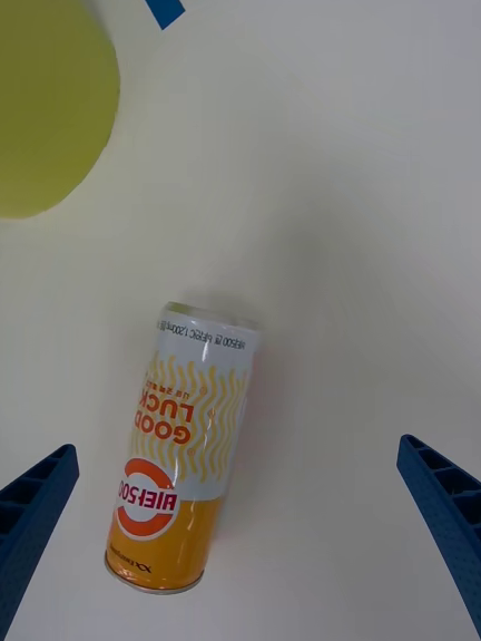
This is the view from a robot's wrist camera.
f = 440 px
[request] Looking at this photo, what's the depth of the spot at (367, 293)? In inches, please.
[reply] 8.9
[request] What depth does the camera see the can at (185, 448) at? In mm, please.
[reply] 198
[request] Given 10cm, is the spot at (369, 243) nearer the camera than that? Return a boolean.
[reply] False
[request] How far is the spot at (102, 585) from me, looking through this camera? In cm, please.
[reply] 25.9
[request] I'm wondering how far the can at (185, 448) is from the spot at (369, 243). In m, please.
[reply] 0.138
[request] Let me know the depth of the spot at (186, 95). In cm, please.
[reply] 27.0
